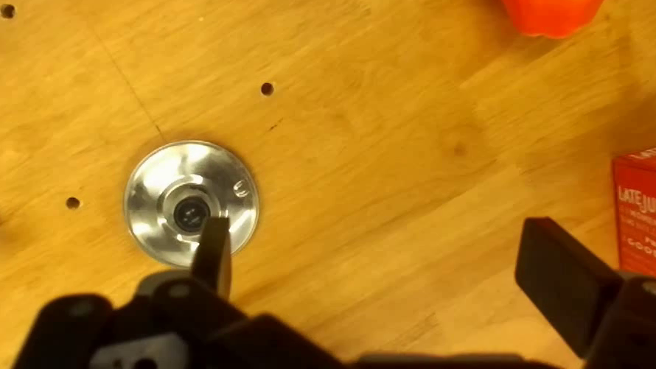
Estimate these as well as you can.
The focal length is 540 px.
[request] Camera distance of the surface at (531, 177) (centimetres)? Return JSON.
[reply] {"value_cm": 43.4}
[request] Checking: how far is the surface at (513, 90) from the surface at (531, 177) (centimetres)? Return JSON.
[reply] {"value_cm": 7.0}
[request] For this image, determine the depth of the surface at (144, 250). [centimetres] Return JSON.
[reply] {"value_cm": 38.0}
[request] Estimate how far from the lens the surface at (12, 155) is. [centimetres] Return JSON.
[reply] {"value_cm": 35.3}
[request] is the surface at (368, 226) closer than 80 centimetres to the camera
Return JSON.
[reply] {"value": true}
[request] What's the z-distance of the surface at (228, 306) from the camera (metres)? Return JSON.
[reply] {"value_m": 0.109}
